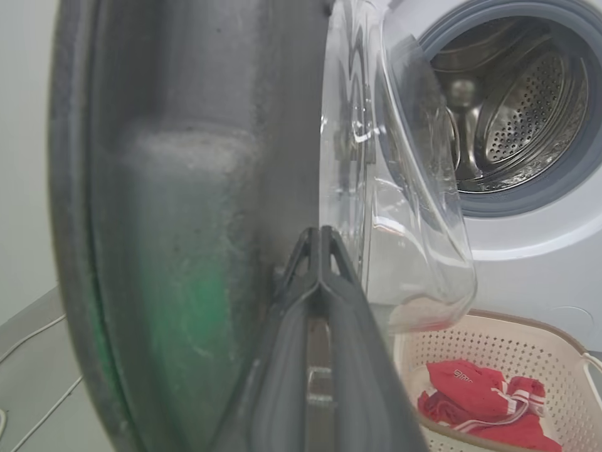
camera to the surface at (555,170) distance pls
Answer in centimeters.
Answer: About 47.3cm.
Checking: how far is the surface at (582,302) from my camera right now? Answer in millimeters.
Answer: About 528mm.
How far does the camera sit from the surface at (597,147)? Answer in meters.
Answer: About 0.417m.
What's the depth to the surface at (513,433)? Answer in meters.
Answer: About 0.429m.
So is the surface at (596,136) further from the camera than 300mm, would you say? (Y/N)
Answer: Y.
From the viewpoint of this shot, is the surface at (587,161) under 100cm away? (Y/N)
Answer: Y.
